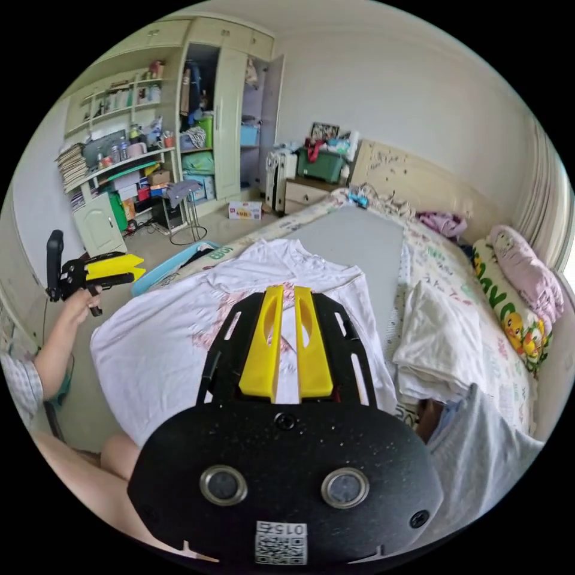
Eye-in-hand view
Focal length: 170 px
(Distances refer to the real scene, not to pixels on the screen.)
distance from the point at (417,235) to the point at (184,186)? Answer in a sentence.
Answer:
The segment joining the point at (417,235) and the point at (184,186) has a length of 2.09 metres.
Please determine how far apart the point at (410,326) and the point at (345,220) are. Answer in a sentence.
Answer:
The Euclidean distance from the point at (410,326) to the point at (345,220) measures 0.78 metres.
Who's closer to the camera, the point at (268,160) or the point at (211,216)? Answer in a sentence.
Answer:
When the point at (268,160) and the point at (211,216) are compared by distance to the camera, the closer is the point at (268,160).
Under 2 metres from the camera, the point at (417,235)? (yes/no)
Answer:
Yes.
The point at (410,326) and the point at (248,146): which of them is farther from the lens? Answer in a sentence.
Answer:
Between the point at (410,326) and the point at (248,146), the one lying at greater depth is the point at (248,146).
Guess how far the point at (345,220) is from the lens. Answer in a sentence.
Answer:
From where the picture was taken, the point at (345,220) is about 0.95 metres away.
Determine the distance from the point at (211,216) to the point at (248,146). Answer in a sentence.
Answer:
The point at (211,216) and the point at (248,146) are 1.30 metres apart.
